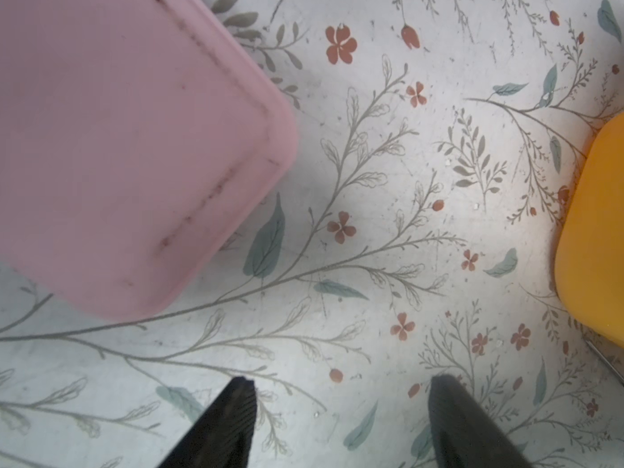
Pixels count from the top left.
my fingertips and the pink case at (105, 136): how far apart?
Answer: ~9.9 centimeters
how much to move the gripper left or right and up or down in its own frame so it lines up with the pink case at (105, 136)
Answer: left: 6.6 centimeters, up: 7.0 centimeters
